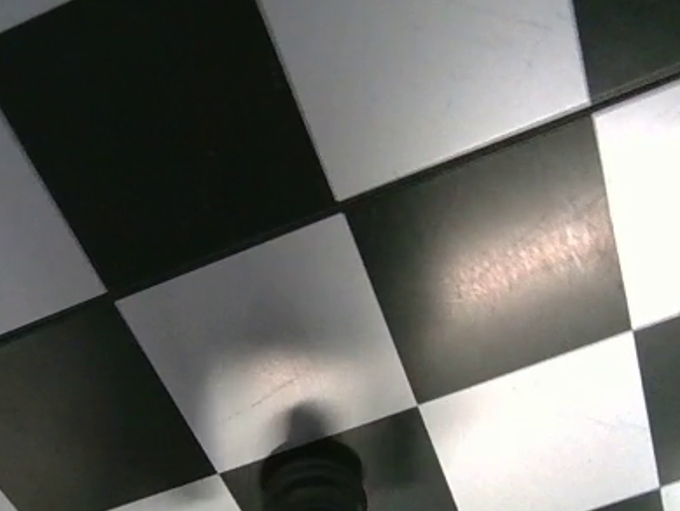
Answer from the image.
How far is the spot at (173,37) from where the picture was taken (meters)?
0.076 meters
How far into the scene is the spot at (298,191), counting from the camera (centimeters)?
8.4 centimeters
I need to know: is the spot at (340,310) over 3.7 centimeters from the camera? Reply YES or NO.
YES
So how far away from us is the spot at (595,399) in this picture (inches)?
4.0 inches
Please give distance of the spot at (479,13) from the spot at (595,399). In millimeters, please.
57 millimeters
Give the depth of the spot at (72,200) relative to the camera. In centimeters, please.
8.2 centimeters
